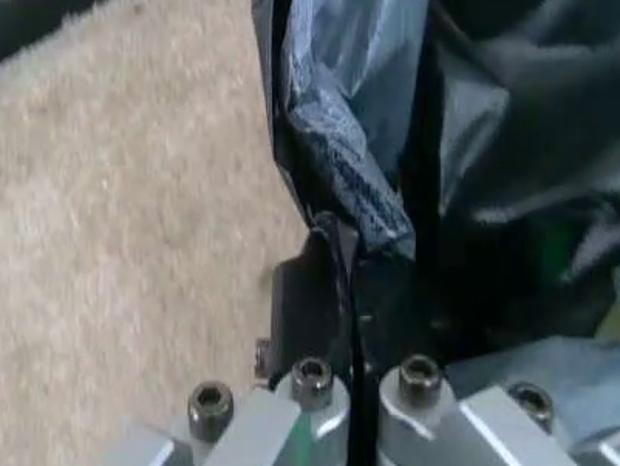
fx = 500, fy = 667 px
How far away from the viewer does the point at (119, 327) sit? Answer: 37 centimetres.
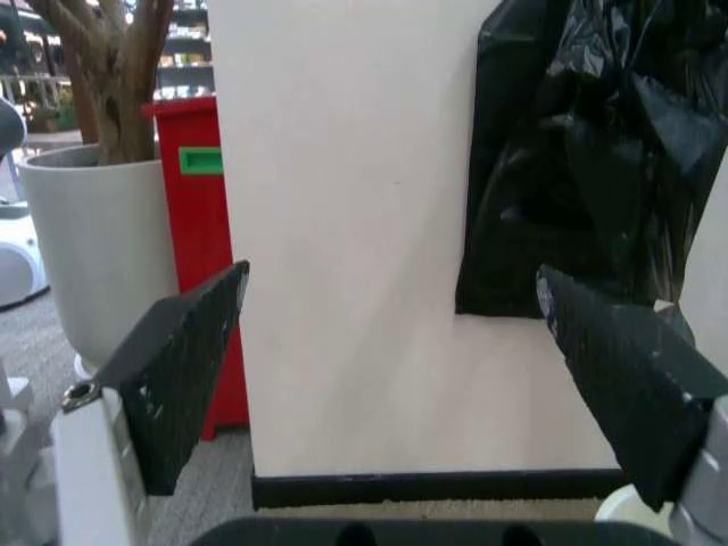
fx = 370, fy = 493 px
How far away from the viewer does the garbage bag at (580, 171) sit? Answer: 42 centimetres.
